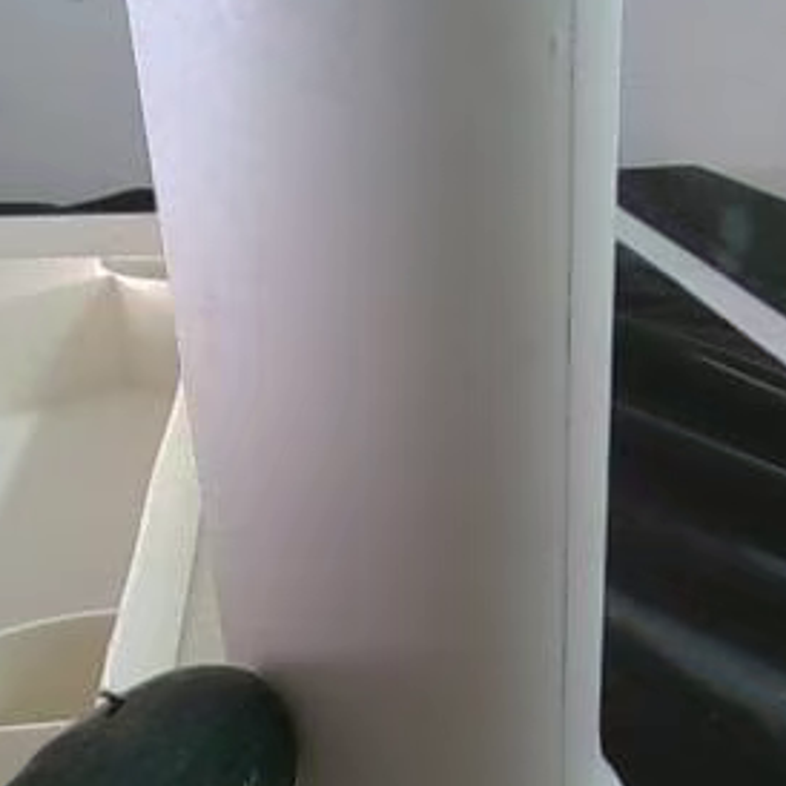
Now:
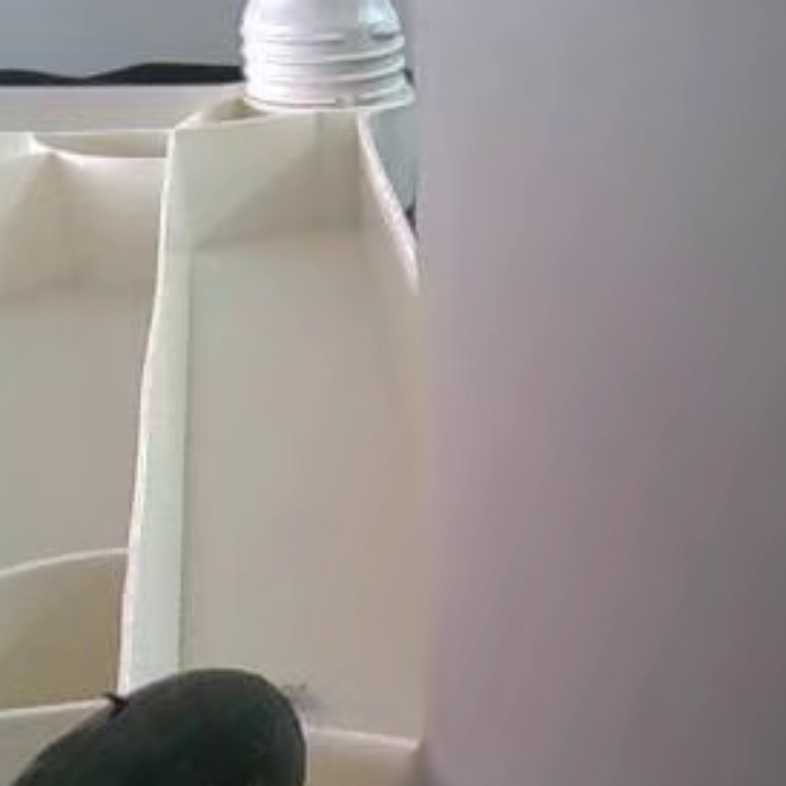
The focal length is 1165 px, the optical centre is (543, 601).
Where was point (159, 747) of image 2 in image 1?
on the gripper
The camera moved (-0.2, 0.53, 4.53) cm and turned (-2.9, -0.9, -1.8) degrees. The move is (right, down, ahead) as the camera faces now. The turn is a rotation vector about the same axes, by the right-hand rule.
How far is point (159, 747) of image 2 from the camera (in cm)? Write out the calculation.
Same point in image 1: it moves with the camera, so can't triangulate
Depth ~ 7.7 cm
